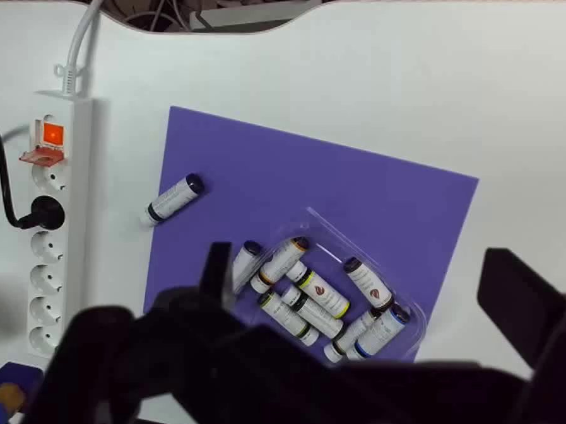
Operator: Tell me how far into the scene the spot at (146, 61) sits, measured from the camera. Round it. Don't use digits.
Robot: nineteen inches
Operator: Give the depth of the spot at (527, 385) relative to the camera. Round it. Don't use digits.
Robot: three inches
Operator: Check which of the spot at (151, 331) and the spot at (293, 206) is farther from the camera.
Robot: the spot at (293, 206)
Operator: What is the depth value of the spot at (389, 317)? Round it. Don't use digits.
Robot: nineteen inches
Operator: Looking at this photo, is the spot at (472, 369) or the spot at (546, 330) farther from where the picture was taken?
Robot: the spot at (546, 330)
Operator: What's the length of the vector from the spot at (151, 331) to the spot at (472, 369)? Round it. Don't use digits.
Robot: three inches
Operator: Please give distance of the spot at (546, 330) from the spot at (293, 206). Round it. Don't use digits.
Robot: fifteen inches
